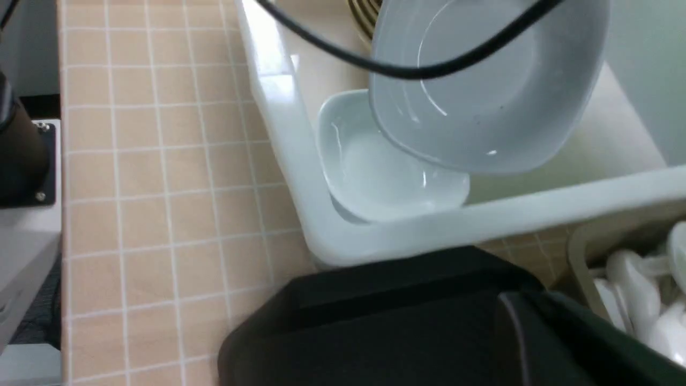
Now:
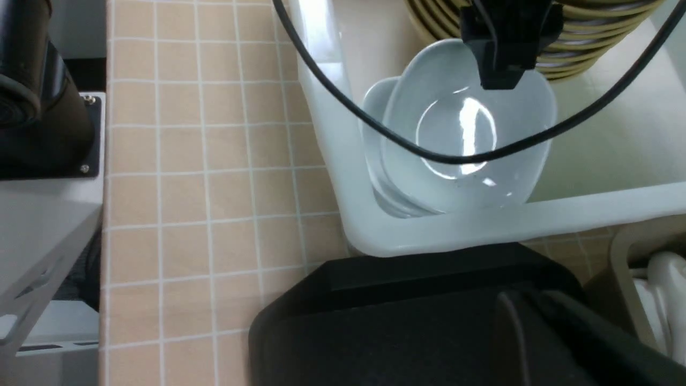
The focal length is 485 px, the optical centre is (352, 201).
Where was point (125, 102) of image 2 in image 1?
[81, 128]
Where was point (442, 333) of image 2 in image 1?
[413, 341]
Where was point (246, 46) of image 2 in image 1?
[202, 69]
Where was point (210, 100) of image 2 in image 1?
[169, 123]
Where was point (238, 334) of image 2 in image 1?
[206, 360]
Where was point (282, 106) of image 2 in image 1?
[242, 126]
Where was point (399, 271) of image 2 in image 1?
[367, 282]
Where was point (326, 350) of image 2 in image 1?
[297, 367]
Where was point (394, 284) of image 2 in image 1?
[362, 296]
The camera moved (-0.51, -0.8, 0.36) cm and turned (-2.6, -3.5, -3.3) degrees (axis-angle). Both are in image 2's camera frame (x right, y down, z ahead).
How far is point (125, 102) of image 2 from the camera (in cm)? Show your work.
In image 1: (81, 128)
Lens distortion: small
Corrected for the turn = (81, 128) rotated by (2.6, 3.5, 3.3) degrees = (122, 94)
Shift in y = 94 − 102 = -8 px, too small to triangulate
Estimated depth ≈ 44.7 cm
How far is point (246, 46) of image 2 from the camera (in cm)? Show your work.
In image 1: (202, 69)
Lens distortion: small
Corrected for the turn = (202, 69) rotated by (2.6, 3.5, 3.3) degrees = (240, 40)
Shift in x = 240 − 246 = -6 px, too small to triangulate
Estimated depth ≈ 49.4 cm
